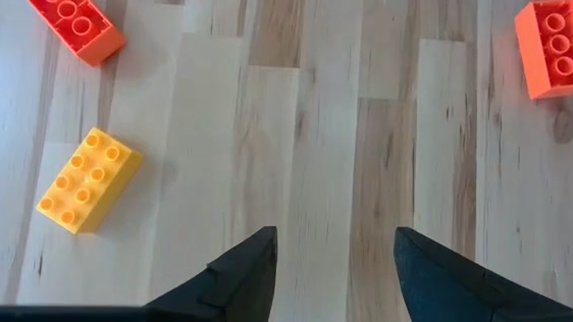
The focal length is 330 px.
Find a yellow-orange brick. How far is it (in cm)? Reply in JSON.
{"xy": [99, 169], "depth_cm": 21.2}
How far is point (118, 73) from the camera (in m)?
0.244
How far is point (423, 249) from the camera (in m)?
0.089
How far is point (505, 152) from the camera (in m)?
0.240
